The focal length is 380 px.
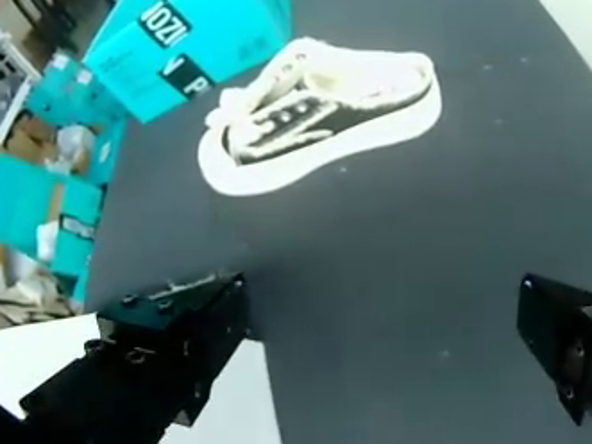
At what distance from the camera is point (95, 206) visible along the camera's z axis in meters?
1.316

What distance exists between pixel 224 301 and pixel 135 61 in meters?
0.500

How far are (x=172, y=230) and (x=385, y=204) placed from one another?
26.1 centimetres

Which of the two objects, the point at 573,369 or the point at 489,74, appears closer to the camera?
the point at 573,369

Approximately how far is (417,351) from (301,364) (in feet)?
0.321

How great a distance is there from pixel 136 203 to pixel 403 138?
375mm

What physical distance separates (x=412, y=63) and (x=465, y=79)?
0.066 meters

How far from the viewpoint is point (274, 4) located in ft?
1.510

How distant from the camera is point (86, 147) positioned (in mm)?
1869

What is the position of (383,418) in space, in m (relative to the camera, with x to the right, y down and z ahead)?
(0.057, 0.153, 0.259)

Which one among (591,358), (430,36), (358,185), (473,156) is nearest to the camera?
(591,358)

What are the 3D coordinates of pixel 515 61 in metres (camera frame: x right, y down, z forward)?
(0.226, -0.163, 0.319)

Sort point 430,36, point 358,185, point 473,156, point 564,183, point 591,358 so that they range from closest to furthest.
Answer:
point 591,358 → point 564,183 → point 473,156 → point 358,185 → point 430,36

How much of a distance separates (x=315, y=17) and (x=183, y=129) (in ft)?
0.851

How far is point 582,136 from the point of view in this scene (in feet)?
0.846

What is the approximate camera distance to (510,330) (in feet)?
0.783

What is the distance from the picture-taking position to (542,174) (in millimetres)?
267

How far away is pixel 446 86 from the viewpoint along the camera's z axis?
34.9 centimetres

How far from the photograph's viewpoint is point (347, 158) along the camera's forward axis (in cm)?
37.0

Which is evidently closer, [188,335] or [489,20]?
[188,335]

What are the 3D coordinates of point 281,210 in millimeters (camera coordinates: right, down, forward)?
(-14, -11, 382)

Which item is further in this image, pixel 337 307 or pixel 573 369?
pixel 337 307

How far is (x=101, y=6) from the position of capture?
3262 millimetres
